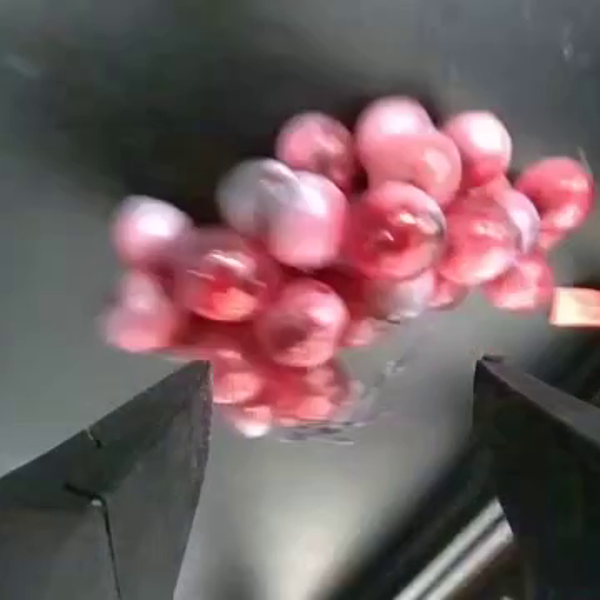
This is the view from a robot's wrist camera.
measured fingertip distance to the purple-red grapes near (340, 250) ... 2.9 centimetres
